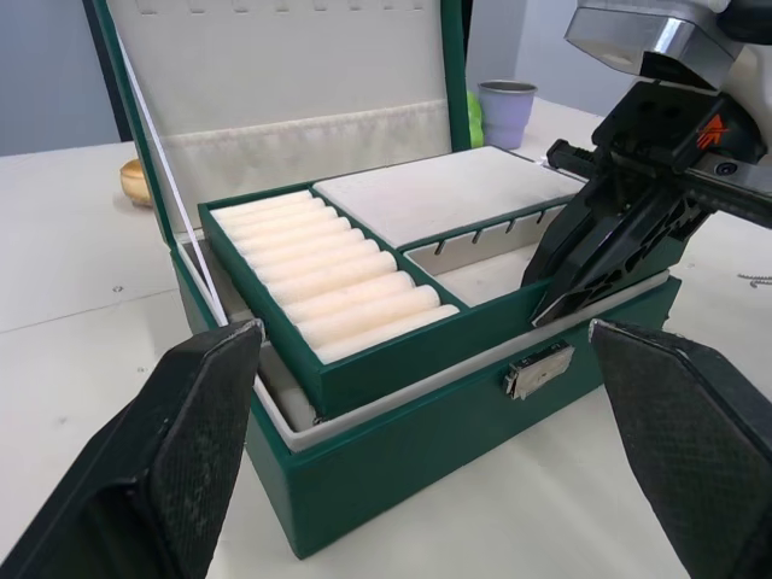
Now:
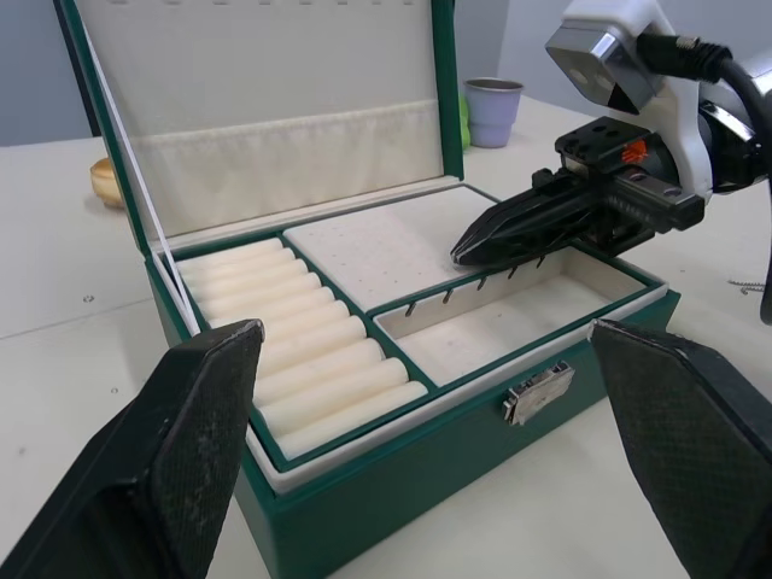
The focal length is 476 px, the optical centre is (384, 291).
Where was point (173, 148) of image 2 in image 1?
[197, 146]
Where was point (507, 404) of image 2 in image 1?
[508, 378]
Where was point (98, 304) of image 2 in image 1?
[126, 293]
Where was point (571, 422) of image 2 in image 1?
[574, 404]
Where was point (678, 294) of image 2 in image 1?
[679, 281]
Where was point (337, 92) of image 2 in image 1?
[350, 92]
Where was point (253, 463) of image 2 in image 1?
[270, 424]
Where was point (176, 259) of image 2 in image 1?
[202, 246]
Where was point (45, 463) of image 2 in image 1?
[80, 434]
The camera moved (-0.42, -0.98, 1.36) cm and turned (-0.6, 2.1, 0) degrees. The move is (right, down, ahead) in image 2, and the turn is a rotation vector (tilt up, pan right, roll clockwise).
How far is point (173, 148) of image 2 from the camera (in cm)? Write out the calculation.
Same point in image 1: (197, 146)
Lens distortion: small
Corrected for the turn = (197, 146) rotated by (0.6, -2.1, 0) degrees = (176, 138)
Shift in y = 138 - 148 = -10 px
Pixels from centre = 138 - 291 = -153 px
Depth = (focal length * move down - pixels from centre * move ahead) / shift = (476 * (-0.98) - (-153) * 1.36) / (-10) = (-466.48 - (-208.08)) / (-10) = -258.4 / (-10) = 25.8 cm
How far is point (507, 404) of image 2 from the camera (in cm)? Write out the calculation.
Same point in image 1: (508, 378)
Lens distortion: small
Corrected for the turn = (508, 378) rotated by (0.6, -2.1, 0) degrees = (489, 372)
Shift in y = 372 - 404 = -32 px
Pixels from centre = 372 - 291 = 81 px
Depth = (focal length * move down - pixels from centre * move ahead) / shift = (476 * (-0.98) - 81 * 1.36) / (-32) = (-466.48 - 110.16) / (-32) = -576.64 / (-32) = 18.0 cm
